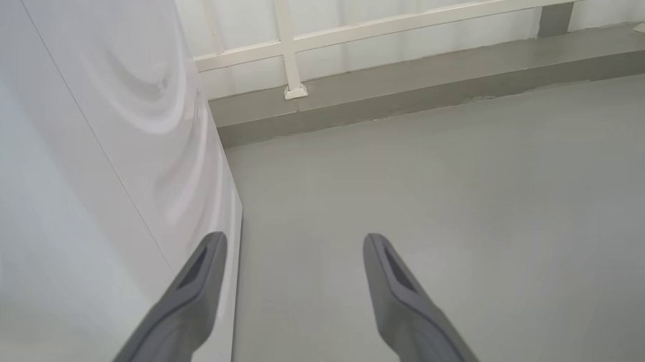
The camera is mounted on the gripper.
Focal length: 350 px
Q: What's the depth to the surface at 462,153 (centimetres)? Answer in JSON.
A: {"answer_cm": 88.8}
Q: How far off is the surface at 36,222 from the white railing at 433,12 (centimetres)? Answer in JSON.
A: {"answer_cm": 113.3}
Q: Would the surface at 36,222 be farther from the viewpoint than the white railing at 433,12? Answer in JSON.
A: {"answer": false}
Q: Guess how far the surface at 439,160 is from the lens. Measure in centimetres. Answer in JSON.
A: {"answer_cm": 87.9}
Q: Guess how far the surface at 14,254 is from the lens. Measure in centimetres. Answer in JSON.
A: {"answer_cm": 24.4}
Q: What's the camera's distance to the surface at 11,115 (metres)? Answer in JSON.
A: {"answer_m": 0.190}
